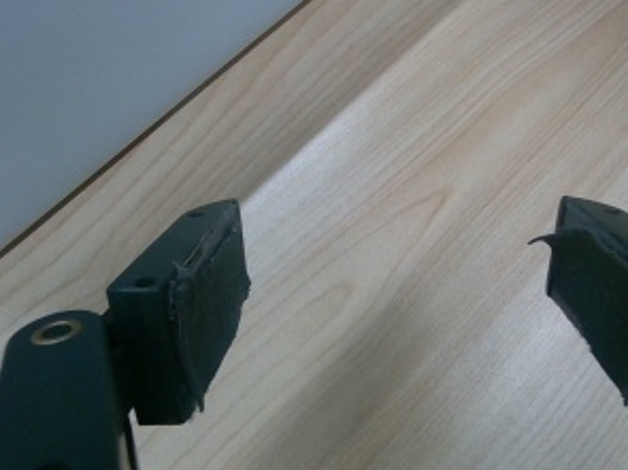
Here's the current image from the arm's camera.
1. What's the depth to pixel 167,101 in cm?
About 16.9 centimetres from the camera.
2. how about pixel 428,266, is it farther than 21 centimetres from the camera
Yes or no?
No
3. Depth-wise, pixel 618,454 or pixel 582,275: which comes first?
Pixel 582,275 is nearer the lens.
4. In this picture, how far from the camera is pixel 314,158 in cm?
The depth is 17.1 centimetres.
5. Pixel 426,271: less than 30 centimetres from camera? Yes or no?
Yes
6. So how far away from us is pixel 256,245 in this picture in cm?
16.2 centimetres.
